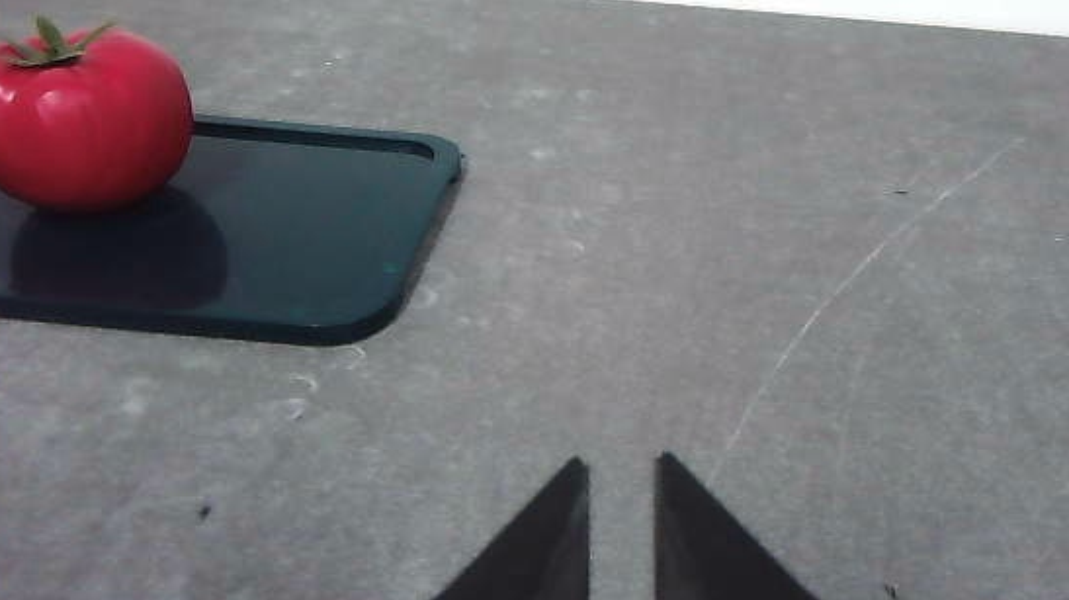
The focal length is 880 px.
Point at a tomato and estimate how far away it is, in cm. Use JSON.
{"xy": [81, 116], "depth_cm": 33.1}
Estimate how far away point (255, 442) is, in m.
0.276
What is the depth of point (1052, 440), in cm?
30.5
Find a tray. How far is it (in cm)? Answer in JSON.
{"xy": [268, 237], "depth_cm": 36.6}
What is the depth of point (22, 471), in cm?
25.9
